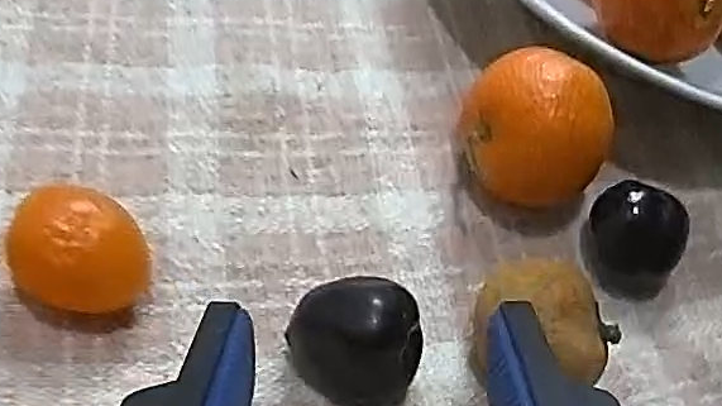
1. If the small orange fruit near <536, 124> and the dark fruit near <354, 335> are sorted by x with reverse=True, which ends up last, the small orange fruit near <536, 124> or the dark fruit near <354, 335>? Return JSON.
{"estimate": "the dark fruit"}
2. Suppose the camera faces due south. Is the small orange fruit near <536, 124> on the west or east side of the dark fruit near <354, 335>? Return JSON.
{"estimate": "west"}
